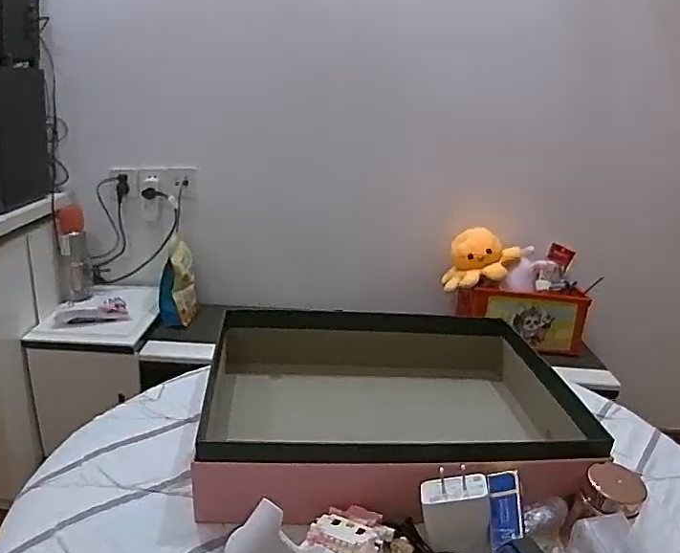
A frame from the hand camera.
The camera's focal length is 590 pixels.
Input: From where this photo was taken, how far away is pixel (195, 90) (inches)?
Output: 59.0 in
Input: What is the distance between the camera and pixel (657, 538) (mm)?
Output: 343 mm
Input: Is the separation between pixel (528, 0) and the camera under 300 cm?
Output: yes
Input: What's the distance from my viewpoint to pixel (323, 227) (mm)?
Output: 1606 mm
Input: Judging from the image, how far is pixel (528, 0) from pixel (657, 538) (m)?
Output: 1.480 m
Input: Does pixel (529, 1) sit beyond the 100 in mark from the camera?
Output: no
